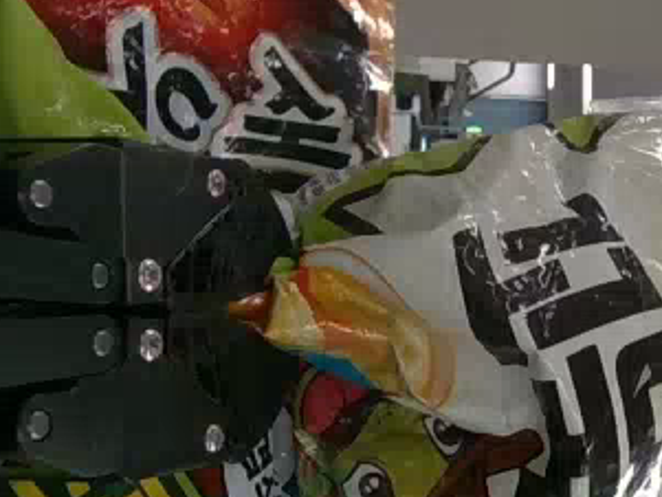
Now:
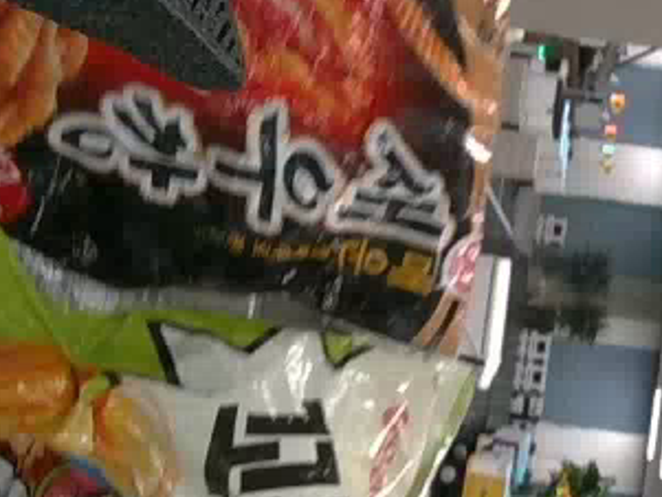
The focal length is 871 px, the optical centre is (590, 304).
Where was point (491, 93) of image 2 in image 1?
[385, 17]
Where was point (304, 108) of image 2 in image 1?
[174, 18]
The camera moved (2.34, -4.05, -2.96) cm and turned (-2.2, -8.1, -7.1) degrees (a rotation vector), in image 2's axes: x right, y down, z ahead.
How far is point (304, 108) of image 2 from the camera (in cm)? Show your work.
Match in image 1: (174, 18)
Lens distortion: small
Corrected for the turn = (174, 18) rotated by (2.2, 8.1, 7.1) degrees = (350, -44)
Shift in y = -44 - 108 = -152 px
Pixels from centre = -44 - 304 = -348 px
Depth = (focal length × move down - pixels from centre × move ahead) / shift = (871 × (-4.05) - (-348) × (-2.96)) / (-152) = (-3527.55 - 1030.08) / (-152) = -4557.63 / (-152) = 30.0 cm
